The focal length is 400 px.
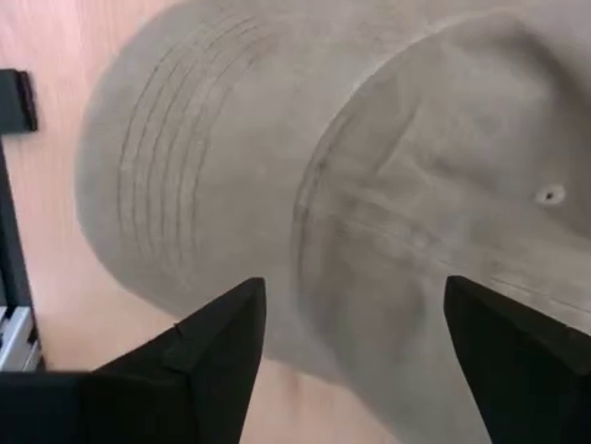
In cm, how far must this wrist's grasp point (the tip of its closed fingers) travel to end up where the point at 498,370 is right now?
4.1

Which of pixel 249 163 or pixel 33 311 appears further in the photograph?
pixel 33 311

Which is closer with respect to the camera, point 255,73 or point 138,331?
point 255,73

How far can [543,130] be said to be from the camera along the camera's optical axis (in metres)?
0.136

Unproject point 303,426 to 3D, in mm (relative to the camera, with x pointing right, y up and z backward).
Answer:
(4, -97, -187)

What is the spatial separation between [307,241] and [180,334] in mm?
91

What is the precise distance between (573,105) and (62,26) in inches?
7.98

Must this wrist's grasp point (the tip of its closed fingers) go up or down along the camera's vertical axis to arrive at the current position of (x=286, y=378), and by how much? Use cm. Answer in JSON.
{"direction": "down", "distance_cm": 5.3}

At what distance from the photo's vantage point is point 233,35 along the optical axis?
0.511ft

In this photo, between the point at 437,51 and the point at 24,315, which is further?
the point at 24,315

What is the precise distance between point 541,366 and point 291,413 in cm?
14.6

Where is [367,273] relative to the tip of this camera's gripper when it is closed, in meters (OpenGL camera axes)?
(0.013, -0.001, -0.048)

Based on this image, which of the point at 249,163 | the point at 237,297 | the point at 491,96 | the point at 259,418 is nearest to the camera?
the point at 237,297

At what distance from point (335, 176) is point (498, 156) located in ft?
0.194

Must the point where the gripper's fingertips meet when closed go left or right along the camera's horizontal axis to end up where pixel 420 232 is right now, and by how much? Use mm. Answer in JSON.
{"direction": "right", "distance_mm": 32}

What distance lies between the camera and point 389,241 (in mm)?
152

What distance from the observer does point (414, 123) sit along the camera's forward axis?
0.142m

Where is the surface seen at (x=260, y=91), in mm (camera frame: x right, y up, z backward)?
(-13, 50, -154)

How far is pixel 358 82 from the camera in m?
0.144

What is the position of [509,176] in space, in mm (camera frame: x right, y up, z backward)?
(78, 16, -141)

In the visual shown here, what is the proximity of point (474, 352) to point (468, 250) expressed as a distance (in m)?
0.070

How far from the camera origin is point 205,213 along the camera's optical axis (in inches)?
6.57

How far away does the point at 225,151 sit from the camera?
6.28 inches

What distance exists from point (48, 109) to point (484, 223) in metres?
0.190

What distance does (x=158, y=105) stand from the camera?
0.163 meters

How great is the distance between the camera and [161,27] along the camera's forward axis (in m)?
0.162

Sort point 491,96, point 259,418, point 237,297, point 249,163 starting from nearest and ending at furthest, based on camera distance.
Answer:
point 237,297 < point 491,96 < point 249,163 < point 259,418
